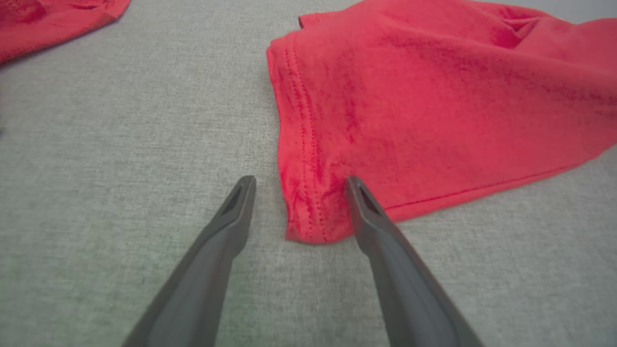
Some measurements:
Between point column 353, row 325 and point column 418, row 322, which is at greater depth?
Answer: Looks like point column 353, row 325.
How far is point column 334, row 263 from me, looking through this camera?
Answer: I'd estimate 9.7 cm.
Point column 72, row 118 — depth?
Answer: It's about 12.7 cm away.
